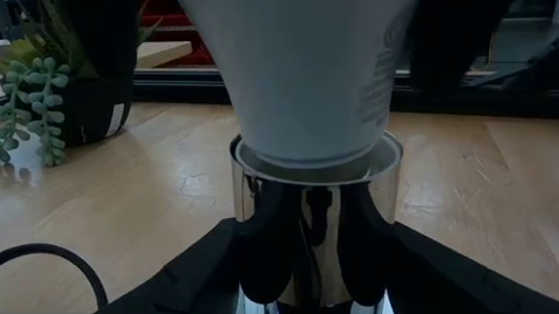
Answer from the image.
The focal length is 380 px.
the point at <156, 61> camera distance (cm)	76.0
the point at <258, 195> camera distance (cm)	7.9
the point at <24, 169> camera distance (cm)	27.6
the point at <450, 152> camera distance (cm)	26.9
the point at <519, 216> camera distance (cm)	19.3
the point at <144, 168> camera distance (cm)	26.9
